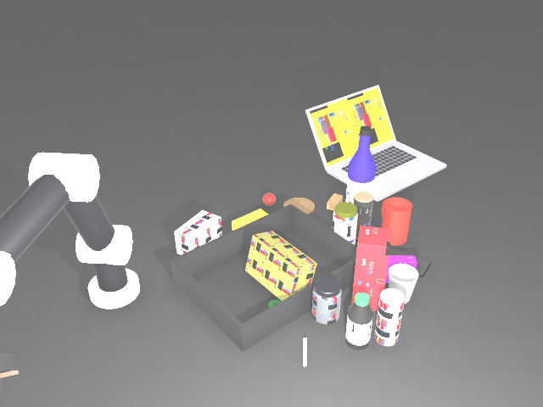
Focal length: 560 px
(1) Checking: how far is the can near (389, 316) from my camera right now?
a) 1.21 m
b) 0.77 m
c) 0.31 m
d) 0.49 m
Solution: a) 1.21 m
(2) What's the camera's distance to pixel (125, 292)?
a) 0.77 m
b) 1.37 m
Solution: b) 1.37 m
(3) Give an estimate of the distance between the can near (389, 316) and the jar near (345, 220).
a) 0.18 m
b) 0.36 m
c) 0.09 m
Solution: b) 0.36 m
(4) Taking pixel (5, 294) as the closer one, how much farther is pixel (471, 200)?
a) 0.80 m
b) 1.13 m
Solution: a) 0.80 m
